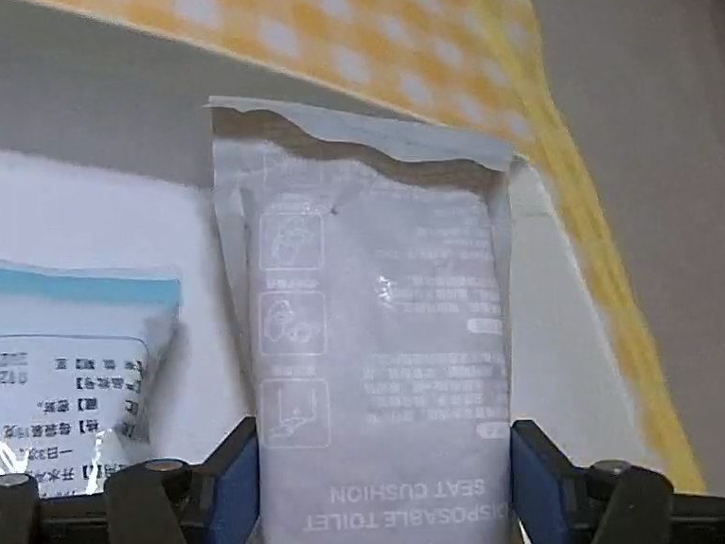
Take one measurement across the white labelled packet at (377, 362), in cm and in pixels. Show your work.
True span ~ 5.1 cm
Edge pixels: (249, 364), (508, 360)
Apparent span = sqrt((508 - 249)**2 + (364 - 360)**2) = 259 px
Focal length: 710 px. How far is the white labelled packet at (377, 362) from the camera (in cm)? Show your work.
Distance = focal length * true span / apparent span = 710 * 5.1 / 259 = 14.0 cm
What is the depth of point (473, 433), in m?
0.134
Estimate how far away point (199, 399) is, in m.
0.172
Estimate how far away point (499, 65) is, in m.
0.399
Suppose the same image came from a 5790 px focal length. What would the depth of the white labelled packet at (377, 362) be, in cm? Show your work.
Distance = focal length * true span / apparent span = 5790 * 5.1 / 259 = 114.0 cm
